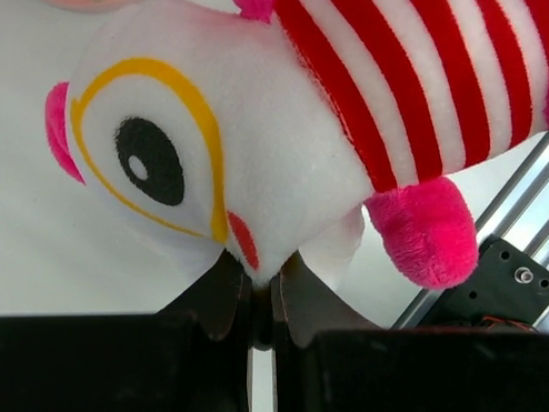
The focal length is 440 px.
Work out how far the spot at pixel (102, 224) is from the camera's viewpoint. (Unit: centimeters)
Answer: 34.7
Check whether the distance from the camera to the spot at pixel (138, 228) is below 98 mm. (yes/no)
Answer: No.
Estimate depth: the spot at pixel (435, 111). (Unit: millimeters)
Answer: 101
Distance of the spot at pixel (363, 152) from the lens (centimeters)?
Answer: 10.6
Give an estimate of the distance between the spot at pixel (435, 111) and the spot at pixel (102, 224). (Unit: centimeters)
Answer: 30.5
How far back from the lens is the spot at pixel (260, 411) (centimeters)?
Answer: 11.7
